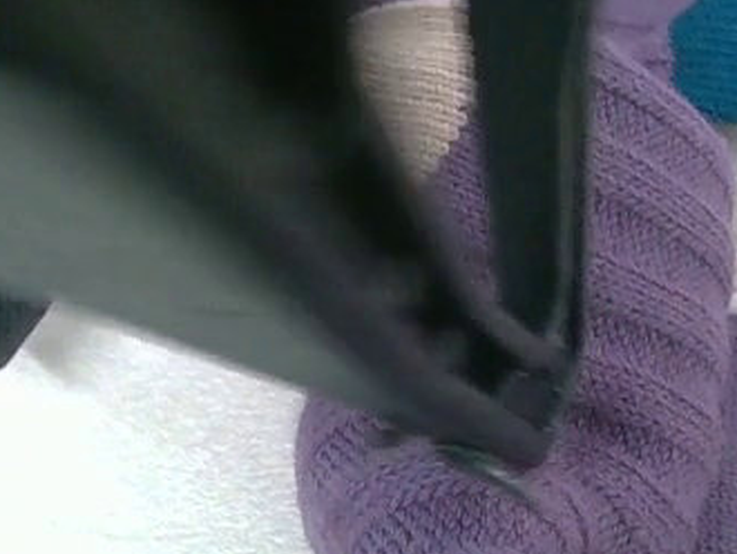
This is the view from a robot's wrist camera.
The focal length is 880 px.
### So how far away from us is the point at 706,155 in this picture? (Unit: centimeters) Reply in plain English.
I'd say 10.0 cm.

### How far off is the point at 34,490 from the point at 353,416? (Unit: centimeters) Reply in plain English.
Roughly 7.1 cm in a straight line.

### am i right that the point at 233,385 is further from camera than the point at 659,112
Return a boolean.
True

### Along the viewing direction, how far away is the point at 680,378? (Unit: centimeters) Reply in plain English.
That's 9.3 cm.

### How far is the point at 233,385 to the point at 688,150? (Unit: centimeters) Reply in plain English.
Best guess: 7.8 cm.

